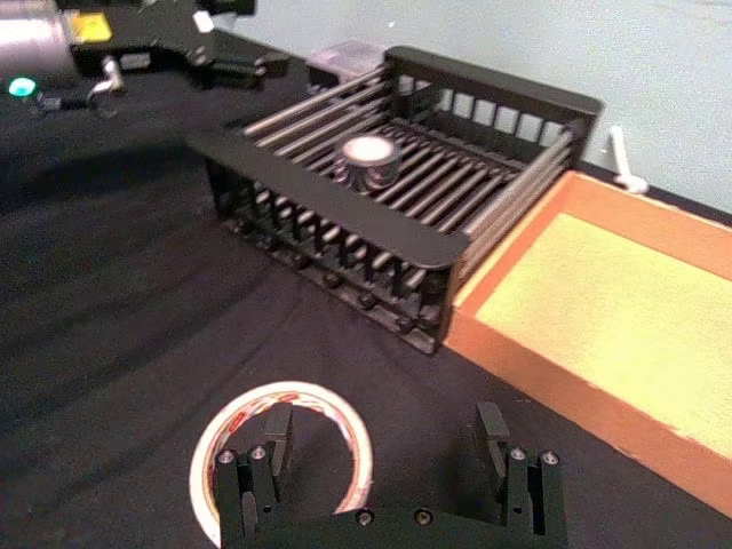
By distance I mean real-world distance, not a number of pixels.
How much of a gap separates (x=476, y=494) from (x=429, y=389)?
0.065 metres

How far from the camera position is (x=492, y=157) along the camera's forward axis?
436 mm

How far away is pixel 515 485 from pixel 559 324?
186 mm

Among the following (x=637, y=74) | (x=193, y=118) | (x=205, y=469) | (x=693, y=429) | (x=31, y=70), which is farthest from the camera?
(x=193, y=118)

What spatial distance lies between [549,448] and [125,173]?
440 millimetres

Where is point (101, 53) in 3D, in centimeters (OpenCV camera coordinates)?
(-18.7, -16.0, 31.2)

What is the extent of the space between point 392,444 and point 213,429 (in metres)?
0.099

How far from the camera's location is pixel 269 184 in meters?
0.273

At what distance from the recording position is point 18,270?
341 millimetres

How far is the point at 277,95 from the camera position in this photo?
578mm

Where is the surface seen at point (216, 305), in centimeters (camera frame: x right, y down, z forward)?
(-10.8, 1.8, 31.9)

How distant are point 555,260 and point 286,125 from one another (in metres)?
0.259

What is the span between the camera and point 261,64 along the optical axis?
338 millimetres

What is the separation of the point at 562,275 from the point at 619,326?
0.057m

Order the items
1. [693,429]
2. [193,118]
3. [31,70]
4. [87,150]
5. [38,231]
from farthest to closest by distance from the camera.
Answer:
[193,118] > [87,150] > [38,231] > [31,70] > [693,429]

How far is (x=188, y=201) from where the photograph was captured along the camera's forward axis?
408 mm

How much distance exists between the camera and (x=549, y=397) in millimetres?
259

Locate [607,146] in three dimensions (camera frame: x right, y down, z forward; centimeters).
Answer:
(24.6, -13.8, 45.9)

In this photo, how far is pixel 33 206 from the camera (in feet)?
1.313

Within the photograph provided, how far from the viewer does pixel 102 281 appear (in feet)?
1.095

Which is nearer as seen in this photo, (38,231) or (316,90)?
(38,231)

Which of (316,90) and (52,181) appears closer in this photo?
(52,181)

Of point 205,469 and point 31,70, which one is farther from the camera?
point 31,70
